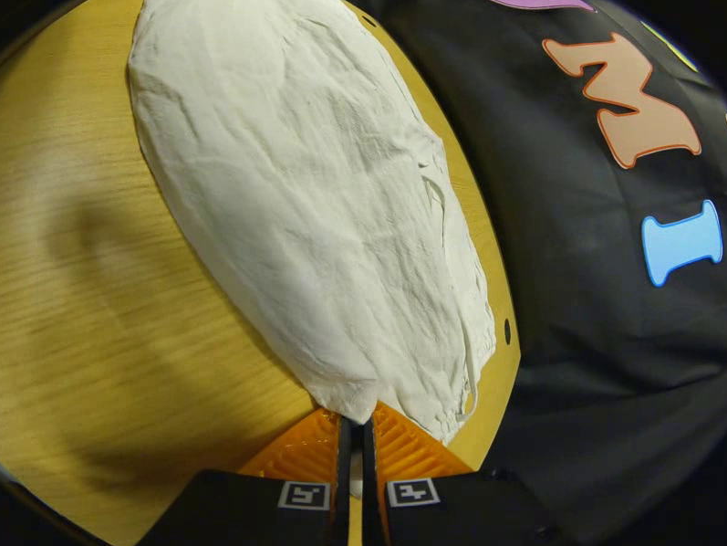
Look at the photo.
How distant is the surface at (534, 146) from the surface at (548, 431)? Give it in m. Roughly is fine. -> approx. 0.85 meters
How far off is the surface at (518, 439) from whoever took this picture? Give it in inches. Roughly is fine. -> approx. 25 inches
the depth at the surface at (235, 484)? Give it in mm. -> approx. 55 millimeters
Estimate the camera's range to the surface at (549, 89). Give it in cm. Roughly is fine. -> approx. 44 centimeters
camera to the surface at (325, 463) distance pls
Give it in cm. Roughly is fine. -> approx. 8 centimeters
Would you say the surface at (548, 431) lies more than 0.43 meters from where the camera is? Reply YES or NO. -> YES
